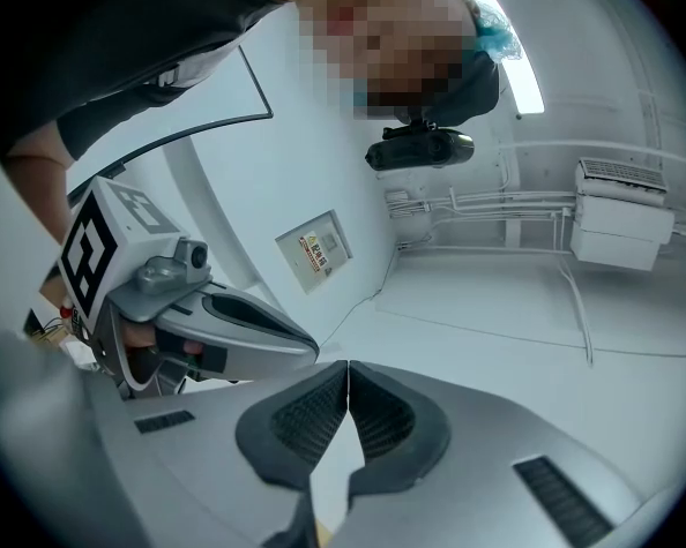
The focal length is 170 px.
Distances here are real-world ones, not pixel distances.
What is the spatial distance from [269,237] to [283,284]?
1.064 feet

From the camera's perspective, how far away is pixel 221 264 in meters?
0.943

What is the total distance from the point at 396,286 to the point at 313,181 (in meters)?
1.290

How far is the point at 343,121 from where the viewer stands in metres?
1.412

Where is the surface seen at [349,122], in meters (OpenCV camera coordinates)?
(0.057, -1.560, 1.462)

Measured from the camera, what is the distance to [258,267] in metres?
1.019

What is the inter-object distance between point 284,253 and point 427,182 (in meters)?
1.578

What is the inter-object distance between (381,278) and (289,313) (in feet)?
3.621

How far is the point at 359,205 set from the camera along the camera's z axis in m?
1.618

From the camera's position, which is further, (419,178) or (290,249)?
(419,178)

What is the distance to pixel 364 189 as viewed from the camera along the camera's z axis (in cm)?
165.5

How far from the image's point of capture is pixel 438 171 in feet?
4.943

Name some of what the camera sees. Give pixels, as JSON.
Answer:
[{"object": "air conditioner", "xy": [621, 215]}]

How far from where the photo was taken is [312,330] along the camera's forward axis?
4.289 feet

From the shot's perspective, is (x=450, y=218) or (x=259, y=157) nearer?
(x=259, y=157)

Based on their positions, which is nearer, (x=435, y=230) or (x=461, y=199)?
(x=461, y=199)

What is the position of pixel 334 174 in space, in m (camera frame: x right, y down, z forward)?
(-0.078, -0.855, 1.381)

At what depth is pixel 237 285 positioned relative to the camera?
3.324ft
